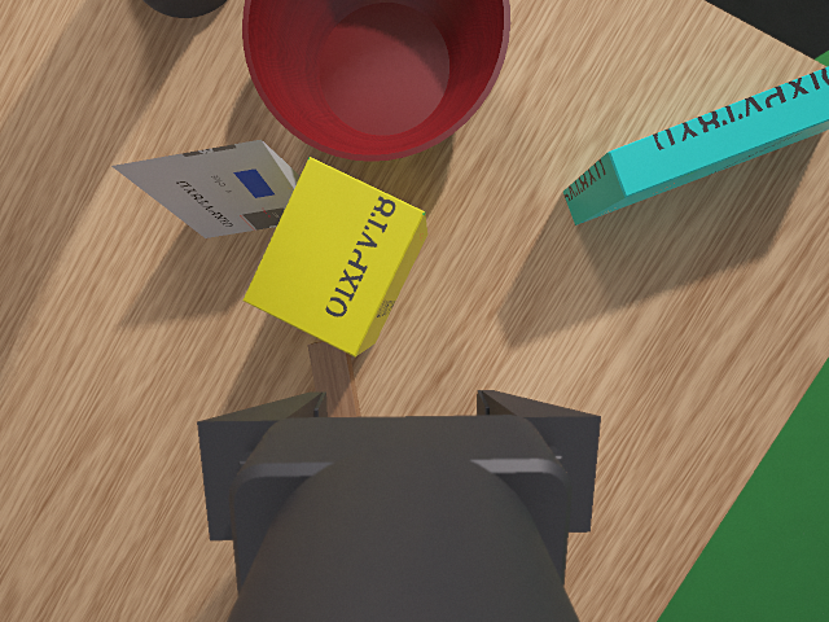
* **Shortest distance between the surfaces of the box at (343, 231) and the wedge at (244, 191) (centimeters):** 0.8
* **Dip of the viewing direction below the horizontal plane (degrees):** 87
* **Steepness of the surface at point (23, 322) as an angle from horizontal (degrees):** 0
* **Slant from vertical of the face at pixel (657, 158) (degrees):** 90
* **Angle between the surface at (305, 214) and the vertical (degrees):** 90
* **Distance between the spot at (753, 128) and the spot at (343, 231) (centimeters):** 20.7
